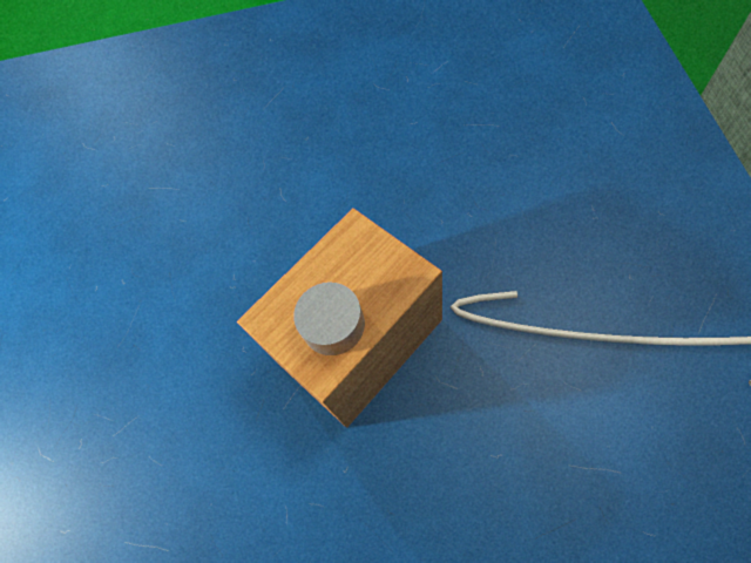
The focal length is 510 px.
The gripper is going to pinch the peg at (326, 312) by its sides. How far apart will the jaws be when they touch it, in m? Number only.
0.033

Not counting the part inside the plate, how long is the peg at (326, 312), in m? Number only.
0.017

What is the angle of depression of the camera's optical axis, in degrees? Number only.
63

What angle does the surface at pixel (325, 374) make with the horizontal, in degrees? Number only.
0

